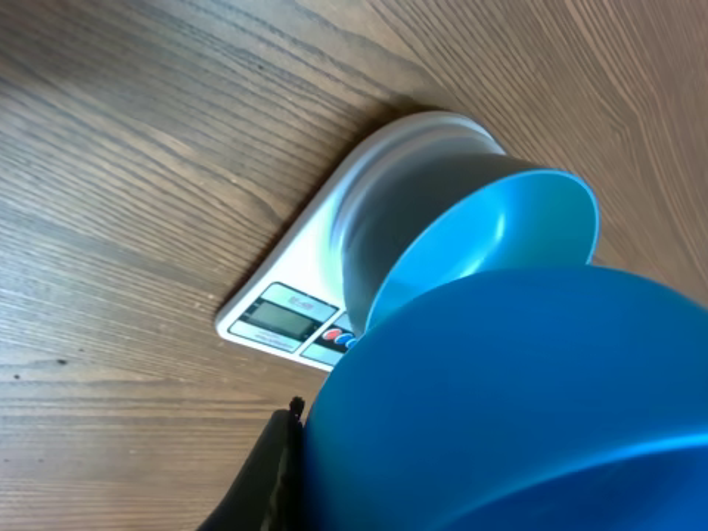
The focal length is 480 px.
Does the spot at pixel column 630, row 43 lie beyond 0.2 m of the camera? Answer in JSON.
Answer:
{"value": true}
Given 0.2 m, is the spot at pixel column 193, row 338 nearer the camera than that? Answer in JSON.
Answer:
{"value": false}
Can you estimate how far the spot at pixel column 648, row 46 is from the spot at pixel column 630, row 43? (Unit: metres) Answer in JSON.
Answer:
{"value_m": 0.021}
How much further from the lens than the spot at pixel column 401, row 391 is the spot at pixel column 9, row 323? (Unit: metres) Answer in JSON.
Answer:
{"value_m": 0.197}
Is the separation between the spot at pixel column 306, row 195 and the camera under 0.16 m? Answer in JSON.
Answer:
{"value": false}
